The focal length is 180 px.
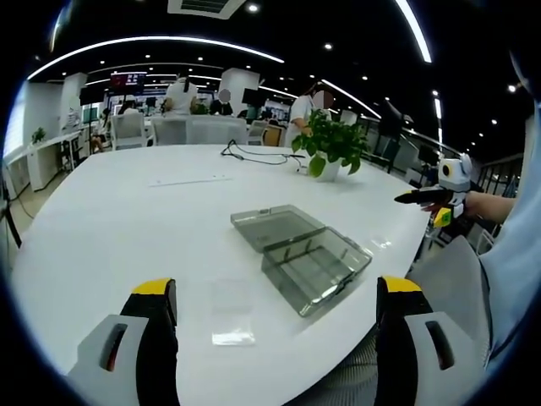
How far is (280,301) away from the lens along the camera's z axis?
225 mm

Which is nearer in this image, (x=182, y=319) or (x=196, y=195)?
(x=182, y=319)

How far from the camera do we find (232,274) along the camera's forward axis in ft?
0.831

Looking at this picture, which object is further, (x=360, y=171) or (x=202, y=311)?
(x=360, y=171)

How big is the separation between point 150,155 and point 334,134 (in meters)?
0.859

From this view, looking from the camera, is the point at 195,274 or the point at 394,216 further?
the point at 394,216

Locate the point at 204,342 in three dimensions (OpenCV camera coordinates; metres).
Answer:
(-0.082, 0.162, 0.146)

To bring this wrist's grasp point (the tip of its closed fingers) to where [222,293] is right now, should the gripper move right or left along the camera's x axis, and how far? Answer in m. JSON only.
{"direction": "left", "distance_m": 0.076}

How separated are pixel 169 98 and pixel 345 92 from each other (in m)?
4.805

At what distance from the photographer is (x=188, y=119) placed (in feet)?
3.263

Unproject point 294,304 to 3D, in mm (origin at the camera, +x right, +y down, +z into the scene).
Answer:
(27, 142, 215)

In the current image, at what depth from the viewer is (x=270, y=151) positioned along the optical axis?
3.730ft

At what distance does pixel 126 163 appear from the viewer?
560mm

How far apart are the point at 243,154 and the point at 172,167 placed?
0.434m

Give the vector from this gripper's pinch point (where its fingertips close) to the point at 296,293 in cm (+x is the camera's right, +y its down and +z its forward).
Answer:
(2.3, 5.6, 8.6)

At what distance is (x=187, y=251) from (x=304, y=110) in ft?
5.346

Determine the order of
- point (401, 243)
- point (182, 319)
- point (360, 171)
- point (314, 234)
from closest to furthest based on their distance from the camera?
point (182, 319) → point (314, 234) → point (401, 243) → point (360, 171)

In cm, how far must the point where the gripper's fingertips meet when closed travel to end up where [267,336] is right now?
12.1

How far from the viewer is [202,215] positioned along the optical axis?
14.79 inches

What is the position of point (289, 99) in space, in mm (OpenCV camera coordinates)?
(497, -3473, 5332)

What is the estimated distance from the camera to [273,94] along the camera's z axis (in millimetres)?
5214

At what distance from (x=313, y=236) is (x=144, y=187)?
48.1 centimetres

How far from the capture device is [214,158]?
786 millimetres

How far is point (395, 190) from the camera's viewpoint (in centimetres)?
98.4

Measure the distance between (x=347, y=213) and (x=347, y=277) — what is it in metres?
0.333

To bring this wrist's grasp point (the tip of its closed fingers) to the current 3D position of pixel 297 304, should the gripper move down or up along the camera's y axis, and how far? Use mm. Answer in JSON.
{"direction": "down", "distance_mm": 78}

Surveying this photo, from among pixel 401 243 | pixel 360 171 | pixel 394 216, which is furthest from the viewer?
pixel 360 171
